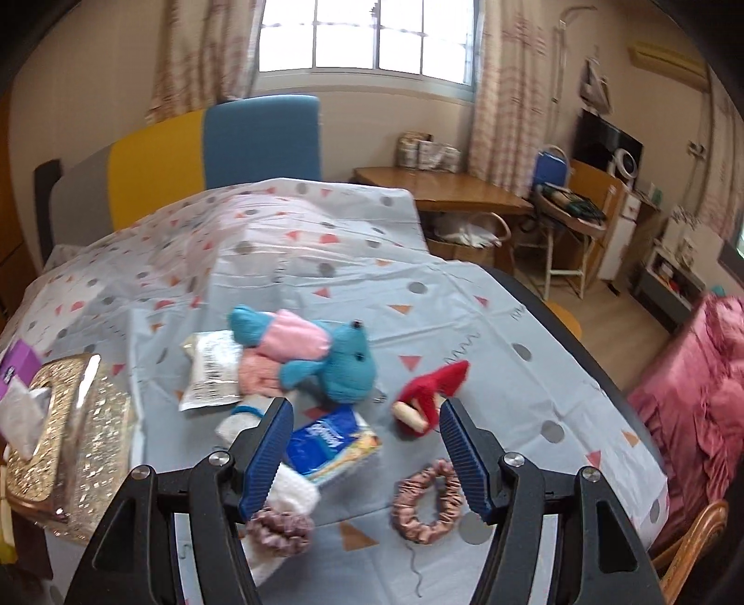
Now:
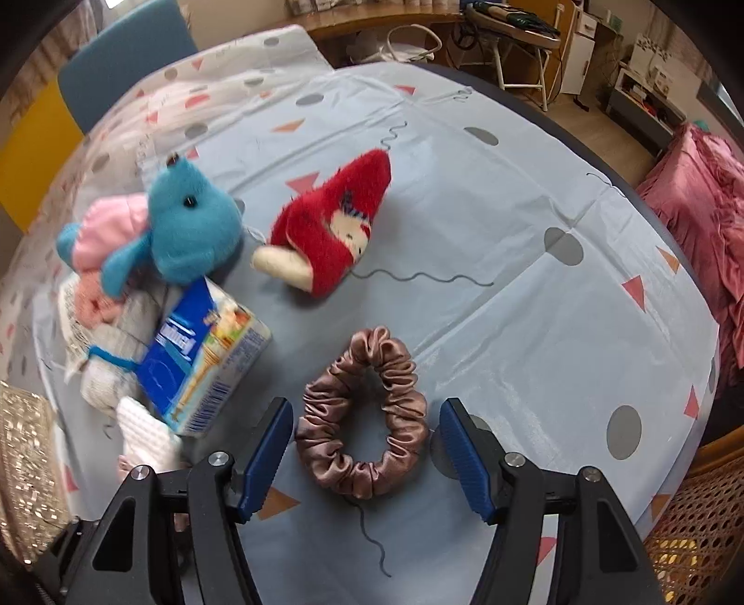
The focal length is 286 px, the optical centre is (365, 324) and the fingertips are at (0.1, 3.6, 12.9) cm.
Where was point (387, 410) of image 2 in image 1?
[443, 499]
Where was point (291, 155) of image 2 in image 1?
[403, 335]
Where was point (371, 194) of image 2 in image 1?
[454, 386]
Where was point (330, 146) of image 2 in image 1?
[429, 338]
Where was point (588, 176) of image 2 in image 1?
[583, 384]
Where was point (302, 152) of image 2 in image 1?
[411, 336]
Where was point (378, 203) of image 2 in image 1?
[455, 392]
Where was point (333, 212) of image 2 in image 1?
[435, 393]
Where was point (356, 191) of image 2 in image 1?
[448, 383]
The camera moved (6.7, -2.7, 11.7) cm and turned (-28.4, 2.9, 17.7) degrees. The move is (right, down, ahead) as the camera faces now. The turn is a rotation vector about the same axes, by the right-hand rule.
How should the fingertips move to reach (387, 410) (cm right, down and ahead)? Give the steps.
Same point in image 1: (443, 499)
Lens distortion: too large to triangulate
Depth ≈ 11.6 cm
Right of the camera = (x − centre x) × depth ÷ focal length = (387 − 365) × 11.6 ÷ 286 = 0.9 cm
Down from the camera = (y − centre y) × depth ÷ focal length = (410 − 324) × 11.6 ÷ 286 = 3.5 cm
Offset = (right, down, depth) − fingertips = (0.9, 3.5, 11.6) − (0.1, 3.6, 12.9) = (0.8, -0.1, -1.3) cm
Between the fingers? yes
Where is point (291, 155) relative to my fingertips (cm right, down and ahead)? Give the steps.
Same point in image 1: (403, 335)
Lens distortion: too large to triangulate
Depth ≈ 20.3 cm
Right of the camera ≈ -6.2 cm
Down from the camera ≈ -14.2 cm
Offset = (right, down, depth) − fingertips = (-6.2, -14.2, 20.3) − (0.1, 3.6, 12.9) = (-6.3, -17.8, 7.4) cm
Between the fingers? no
